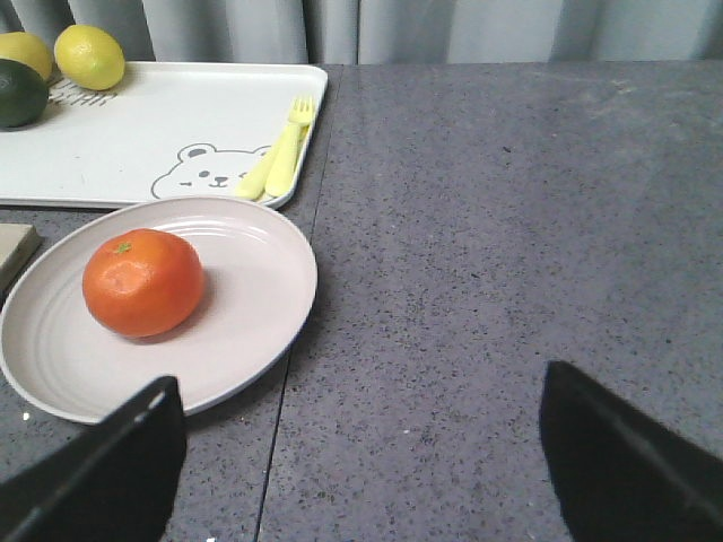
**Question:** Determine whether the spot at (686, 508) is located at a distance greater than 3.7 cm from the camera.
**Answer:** yes

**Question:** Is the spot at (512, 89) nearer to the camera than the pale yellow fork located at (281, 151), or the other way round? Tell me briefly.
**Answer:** The pale yellow fork located at (281, 151) sits closer.

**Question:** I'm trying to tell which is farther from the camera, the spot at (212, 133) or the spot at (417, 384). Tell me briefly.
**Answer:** Farther: the spot at (212, 133)

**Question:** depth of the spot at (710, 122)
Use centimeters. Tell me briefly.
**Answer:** Depth: 54.8 cm.

